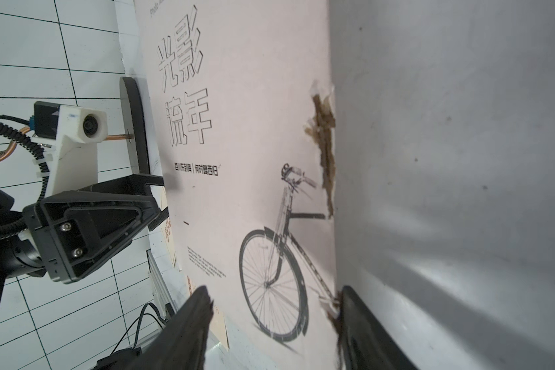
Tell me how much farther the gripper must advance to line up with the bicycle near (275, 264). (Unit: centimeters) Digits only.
1.7
